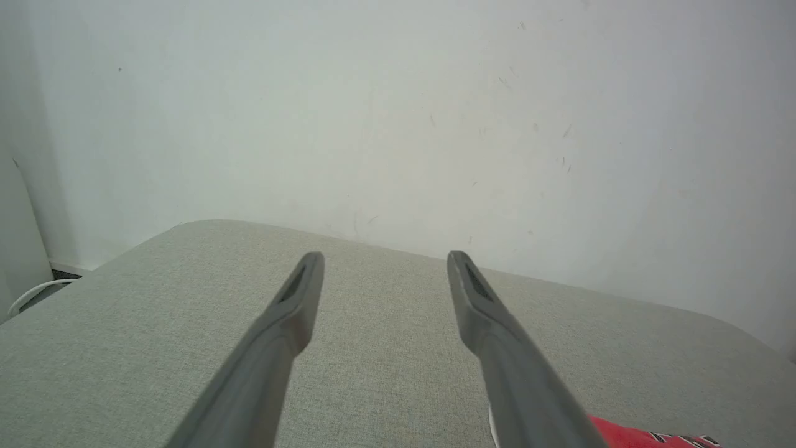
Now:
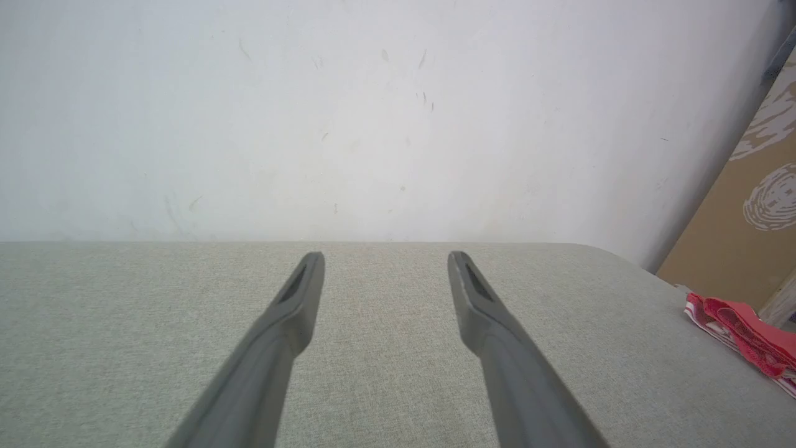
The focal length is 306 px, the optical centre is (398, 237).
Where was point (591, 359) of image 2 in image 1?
[693, 395]
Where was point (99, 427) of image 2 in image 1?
[367, 330]
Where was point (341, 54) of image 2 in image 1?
[502, 125]
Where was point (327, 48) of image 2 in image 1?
[492, 121]
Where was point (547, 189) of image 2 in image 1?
[675, 255]
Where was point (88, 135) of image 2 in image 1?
[322, 164]
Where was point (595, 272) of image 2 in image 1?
[716, 338]
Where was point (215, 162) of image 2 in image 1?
[394, 192]
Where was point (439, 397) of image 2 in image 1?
[563, 376]
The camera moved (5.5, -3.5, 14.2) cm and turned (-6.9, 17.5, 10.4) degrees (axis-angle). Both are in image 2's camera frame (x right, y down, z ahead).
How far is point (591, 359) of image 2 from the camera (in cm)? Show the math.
Same point in image 1: (693, 395)
Lens distortion: too large to triangulate
Estimated depth: about 27.7 cm
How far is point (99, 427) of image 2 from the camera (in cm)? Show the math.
Same point in image 1: (367, 330)
Lens distortion: too large to triangulate
Estimated depth: about 15.9 cm
